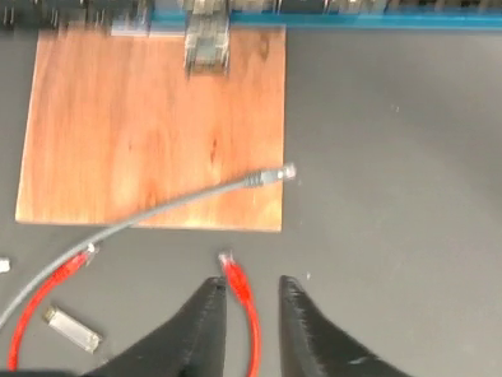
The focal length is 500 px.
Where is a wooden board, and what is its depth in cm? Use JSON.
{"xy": [129, 134], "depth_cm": 42.6}
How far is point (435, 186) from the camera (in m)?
0.429
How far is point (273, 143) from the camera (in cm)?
42.6
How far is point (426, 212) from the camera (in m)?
0.425
